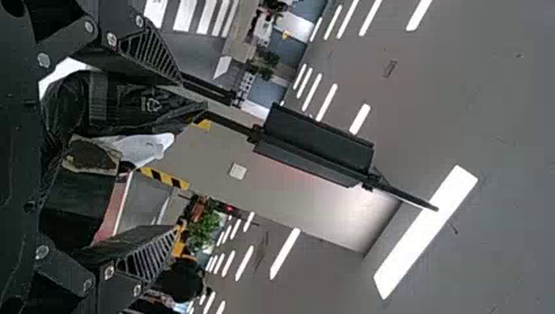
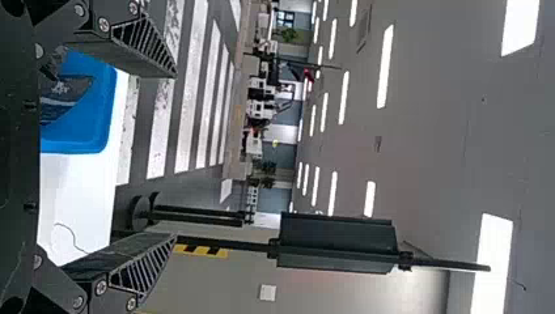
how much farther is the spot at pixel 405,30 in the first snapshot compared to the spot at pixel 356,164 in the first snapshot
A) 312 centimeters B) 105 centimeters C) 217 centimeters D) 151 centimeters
C) 217 centimeters
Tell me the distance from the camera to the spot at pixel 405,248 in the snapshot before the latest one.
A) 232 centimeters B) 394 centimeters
A) 232 centimeters
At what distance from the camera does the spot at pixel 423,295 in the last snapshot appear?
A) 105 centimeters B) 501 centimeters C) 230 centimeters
C) 230 centimeters
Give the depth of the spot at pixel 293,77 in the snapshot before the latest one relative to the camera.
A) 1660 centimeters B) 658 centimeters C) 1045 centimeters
C) 1045 centimeters
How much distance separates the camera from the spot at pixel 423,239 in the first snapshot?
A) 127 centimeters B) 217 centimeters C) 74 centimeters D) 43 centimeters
B) 217 centimeters
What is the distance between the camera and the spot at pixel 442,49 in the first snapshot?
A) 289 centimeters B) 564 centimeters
A) 289 centimeters
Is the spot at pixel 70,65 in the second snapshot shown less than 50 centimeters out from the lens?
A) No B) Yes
B) Yes
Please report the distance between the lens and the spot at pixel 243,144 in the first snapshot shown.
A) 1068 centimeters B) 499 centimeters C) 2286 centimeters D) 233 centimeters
D) 233 centimeters
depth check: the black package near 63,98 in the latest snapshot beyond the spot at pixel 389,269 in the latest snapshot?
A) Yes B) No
B) No
